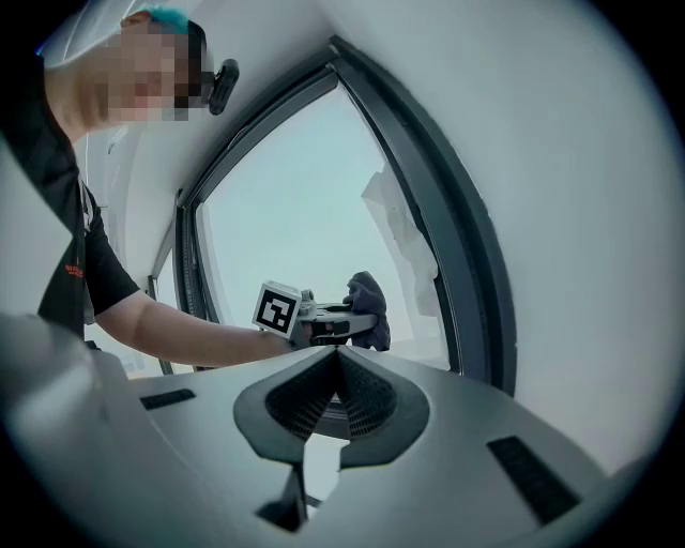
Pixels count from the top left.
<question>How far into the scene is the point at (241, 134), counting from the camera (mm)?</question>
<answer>344 millimetres.</answer>
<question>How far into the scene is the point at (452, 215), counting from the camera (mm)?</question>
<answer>157 millimetres.</answer>
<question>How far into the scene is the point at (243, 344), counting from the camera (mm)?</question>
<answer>224 millimetres.</answer>
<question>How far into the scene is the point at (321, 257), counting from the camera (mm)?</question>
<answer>394 millimetres.</answer>
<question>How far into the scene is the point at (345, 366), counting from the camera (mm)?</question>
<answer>90 millimetres.</answer>
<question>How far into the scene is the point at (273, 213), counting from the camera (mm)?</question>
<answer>445 millimetres.</answer>
